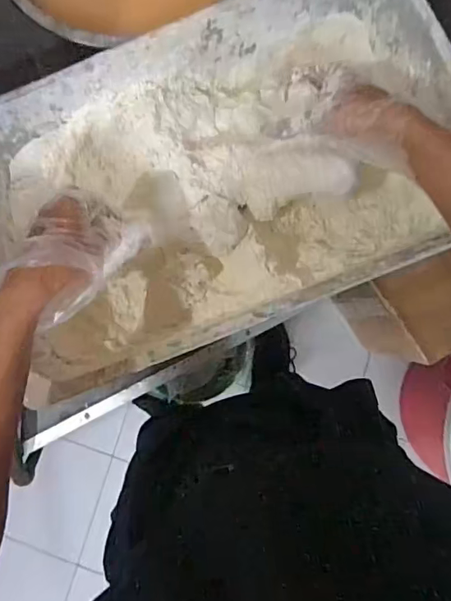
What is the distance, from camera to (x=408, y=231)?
23.23 inches

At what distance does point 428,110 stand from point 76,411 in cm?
54.7

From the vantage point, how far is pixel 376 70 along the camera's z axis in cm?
60.4

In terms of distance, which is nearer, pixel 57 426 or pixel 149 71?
pixel 149 71

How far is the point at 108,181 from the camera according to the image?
60.2 cm

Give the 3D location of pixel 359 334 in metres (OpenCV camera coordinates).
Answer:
(0.365, 0.086, 1.430)

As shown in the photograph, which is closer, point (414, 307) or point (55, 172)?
point (55, 172)

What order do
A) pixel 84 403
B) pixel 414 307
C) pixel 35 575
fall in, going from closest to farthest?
pixel 84 403, pixel 414 307, pixel 35 575

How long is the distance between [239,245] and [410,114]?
21.6 centimetres

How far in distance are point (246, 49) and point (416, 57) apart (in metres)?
0.191

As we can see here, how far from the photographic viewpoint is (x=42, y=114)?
1.724ft

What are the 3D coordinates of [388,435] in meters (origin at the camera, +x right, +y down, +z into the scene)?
(0.176, 0.145, 0.585)

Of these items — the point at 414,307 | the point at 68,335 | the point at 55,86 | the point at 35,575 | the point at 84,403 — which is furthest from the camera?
the point at 35,575

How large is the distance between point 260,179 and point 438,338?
0.633m

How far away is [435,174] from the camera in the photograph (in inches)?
16.78

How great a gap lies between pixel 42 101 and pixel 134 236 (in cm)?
19.5

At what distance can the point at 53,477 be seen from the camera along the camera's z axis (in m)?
1.458

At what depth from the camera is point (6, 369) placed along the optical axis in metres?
0.366

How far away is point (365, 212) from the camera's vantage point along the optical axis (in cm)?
60.4

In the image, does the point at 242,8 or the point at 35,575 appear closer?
the point at 242,8

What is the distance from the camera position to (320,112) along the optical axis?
0.458 m

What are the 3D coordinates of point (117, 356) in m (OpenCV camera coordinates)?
(-0.124, 0.062, 0.554)

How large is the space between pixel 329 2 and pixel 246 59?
11.2cm
